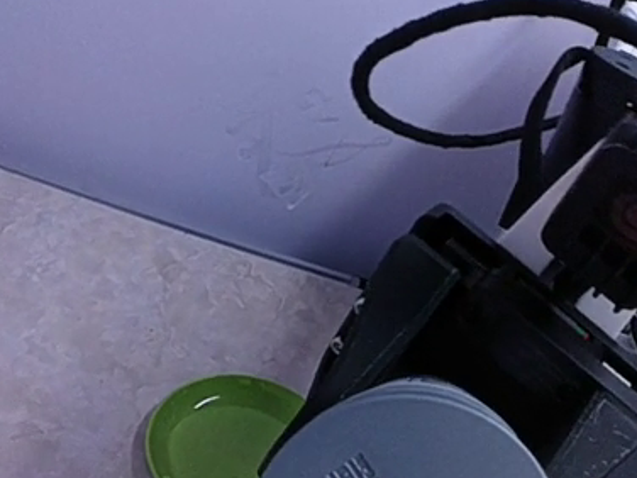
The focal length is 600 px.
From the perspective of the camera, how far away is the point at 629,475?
0.508 metres

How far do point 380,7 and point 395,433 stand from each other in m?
0.588

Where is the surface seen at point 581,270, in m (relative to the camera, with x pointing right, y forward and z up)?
(0.068, 0.145, -0.008)

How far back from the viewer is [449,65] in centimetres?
61.9

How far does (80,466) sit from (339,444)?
1.277 ft

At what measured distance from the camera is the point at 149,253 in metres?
0.638

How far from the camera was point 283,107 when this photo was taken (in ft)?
2.236

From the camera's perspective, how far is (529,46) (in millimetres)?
591

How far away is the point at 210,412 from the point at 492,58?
0.454 m

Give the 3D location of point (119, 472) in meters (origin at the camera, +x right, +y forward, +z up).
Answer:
(-0.152, 0.410, -0.172)

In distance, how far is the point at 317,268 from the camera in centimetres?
74.7

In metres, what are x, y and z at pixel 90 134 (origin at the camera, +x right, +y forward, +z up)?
(-0.302, 0.746, 0.135)

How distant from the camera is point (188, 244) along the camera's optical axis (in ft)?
2.189

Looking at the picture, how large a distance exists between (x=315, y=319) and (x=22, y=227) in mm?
341

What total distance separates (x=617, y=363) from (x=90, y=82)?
70.4cm

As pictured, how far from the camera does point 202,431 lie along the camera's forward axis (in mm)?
454

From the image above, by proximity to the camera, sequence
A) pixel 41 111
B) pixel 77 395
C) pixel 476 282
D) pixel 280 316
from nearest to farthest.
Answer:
pixel 476 282 < pixel 77 395 < pixel 280 316 < pixel 41 111

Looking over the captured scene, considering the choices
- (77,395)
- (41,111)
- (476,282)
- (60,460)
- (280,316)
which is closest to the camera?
(476,282)

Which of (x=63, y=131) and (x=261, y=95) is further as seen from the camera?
(x=63, y=131)

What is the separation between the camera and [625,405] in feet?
0.496

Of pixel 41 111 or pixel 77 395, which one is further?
pixel 41 111

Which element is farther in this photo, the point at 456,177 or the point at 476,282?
the point at 456,177

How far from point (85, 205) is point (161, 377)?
10.85 inches
